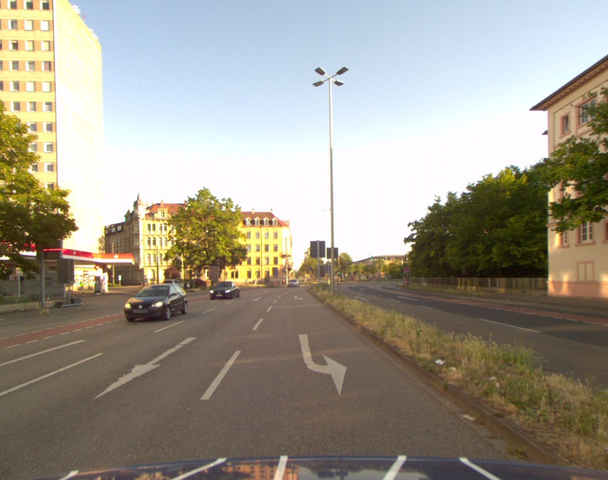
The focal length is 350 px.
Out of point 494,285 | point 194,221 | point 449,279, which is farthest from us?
point 194,221

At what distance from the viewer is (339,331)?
10400 mm

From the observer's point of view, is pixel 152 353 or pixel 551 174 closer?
pixel 152 353

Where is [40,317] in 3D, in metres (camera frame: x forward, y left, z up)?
(16.50, 13.33, -3.89)

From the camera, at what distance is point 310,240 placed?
56.3 m

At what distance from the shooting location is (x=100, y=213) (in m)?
58.2

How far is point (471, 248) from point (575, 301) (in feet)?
40.7

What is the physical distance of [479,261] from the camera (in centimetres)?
3131

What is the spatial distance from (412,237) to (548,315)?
3389cm

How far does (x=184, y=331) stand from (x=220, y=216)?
4594 cm

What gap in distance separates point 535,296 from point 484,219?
12361mm

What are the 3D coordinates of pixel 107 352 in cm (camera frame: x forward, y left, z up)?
(796, 482, -272)

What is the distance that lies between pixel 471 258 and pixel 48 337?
104 feet

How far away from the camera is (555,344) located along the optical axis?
832 centimetres

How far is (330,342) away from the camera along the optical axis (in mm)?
8646

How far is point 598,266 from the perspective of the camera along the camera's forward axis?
20.5 metres

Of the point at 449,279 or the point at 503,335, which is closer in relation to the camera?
the point at 503,335

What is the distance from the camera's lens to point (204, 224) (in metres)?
53.4

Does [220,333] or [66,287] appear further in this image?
[66,287]

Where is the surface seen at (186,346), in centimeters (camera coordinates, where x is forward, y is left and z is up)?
(837, 299, -268)

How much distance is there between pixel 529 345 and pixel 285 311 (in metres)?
10.4

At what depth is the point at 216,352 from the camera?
7.66 metres

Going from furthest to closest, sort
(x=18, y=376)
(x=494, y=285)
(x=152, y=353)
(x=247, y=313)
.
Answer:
1. (x=494, y=285)
2. (x=247, y=313)
3. (x=152, y=353)
4. (x=18, y=376)
